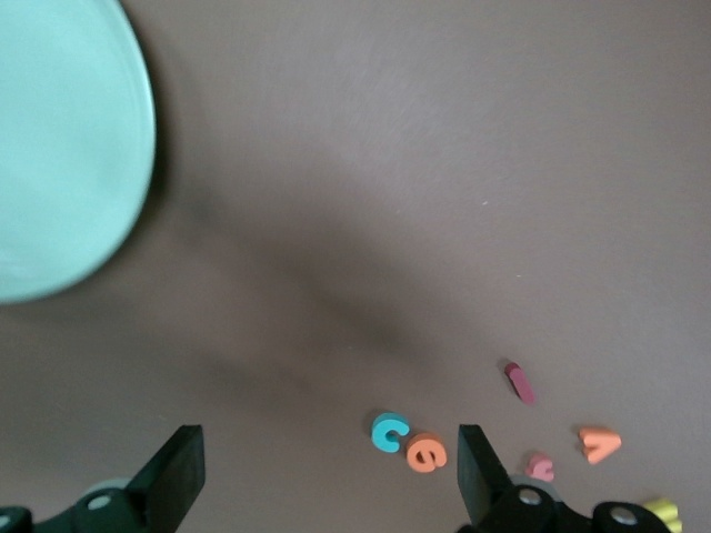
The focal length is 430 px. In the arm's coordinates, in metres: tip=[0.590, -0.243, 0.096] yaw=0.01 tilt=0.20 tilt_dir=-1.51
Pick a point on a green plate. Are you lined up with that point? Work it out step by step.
Green plate: pixel (67, 144)
Where the gripper would land: (340, 323)
Error right in the image ≈ -0.146 m
Error up in the image ≈ 0.109 m
Image right, in the arm's axes = (cos(yaw), sin(yaw)) = (cos(0.01), sin(0.01)) = (1.000, 0.010)
Image up, in the arm's axes = (-sin(yaw), cos(yaw)) = (-0.010, 1.000)
Move = error right × image right + error up × image up = -0.146 × (1.000, 0.010) + 0.109 × (-0.010, 1.000) = (-0.147, 0.108) m
Target = tip + move = (0.590, -0.243) + (-0.147, 0.108) = (0.443, -0.135) m
Length of the move = √((-0.147)² + 0.108²) = 0.182 m
Lined up (within 0.02 m)? 0.182 ≥ 0.02, so no
